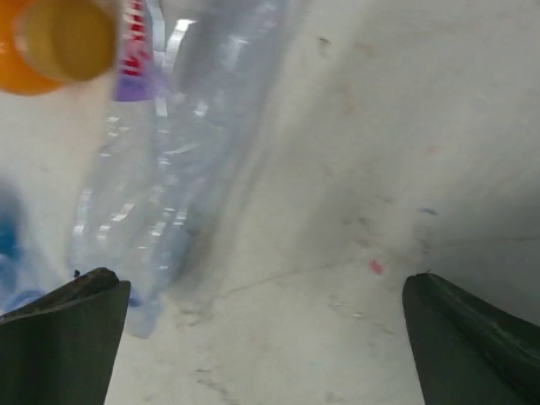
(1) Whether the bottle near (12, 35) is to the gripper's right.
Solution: no
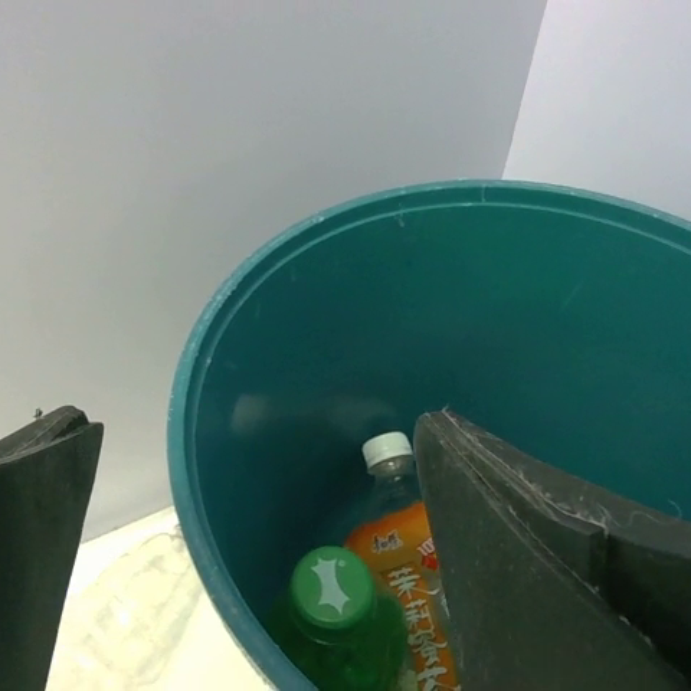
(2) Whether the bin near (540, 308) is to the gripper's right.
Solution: yes
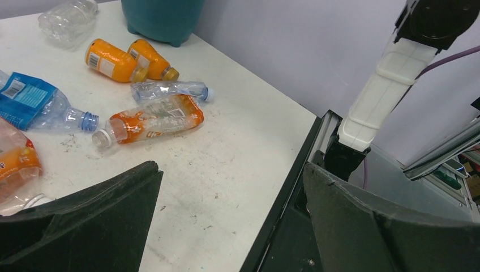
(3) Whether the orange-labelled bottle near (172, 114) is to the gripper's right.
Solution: no
